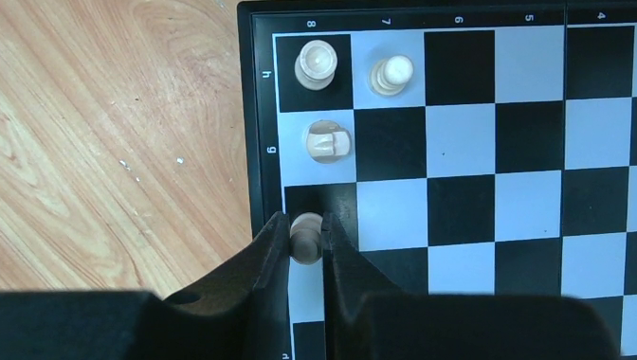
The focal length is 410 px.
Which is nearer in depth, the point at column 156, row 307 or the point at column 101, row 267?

The point at column 156, row 307 and the point at column 101, row 267 differ in depth, and the closer of them is the point at column 156, row 307.

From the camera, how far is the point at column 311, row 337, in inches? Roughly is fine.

The scene depth at the point at column 311, row 337 is 7in.

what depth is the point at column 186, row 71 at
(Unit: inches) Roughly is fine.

The scene depth at the point at column 186, row 71 is 7in.

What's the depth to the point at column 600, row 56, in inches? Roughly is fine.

The distance between the lens and the point at column 600, row 56 is 7in.

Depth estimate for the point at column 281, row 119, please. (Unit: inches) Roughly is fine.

The point at column 281, row 119 sits 7in from the camera.

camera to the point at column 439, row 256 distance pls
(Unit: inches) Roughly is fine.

The camera sees the point at column 439, row 256 at a depth of 7in.

